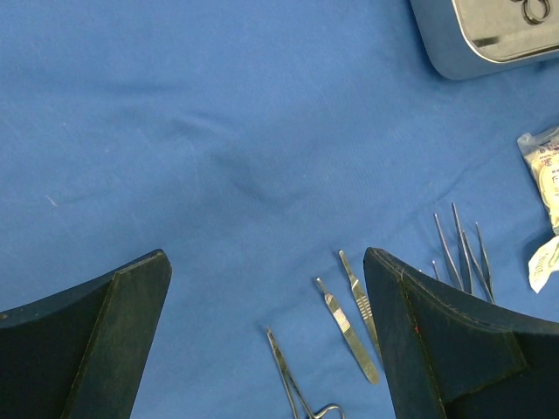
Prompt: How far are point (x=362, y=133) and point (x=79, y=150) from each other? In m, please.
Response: roughly 0.210 m

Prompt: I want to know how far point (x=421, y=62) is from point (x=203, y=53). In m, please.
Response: roughly 0.183 m

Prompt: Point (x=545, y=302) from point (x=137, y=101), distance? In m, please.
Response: roughly 0.421 m

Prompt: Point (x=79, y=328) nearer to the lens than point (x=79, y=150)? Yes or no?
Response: yes

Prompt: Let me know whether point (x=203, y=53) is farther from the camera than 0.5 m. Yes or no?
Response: no

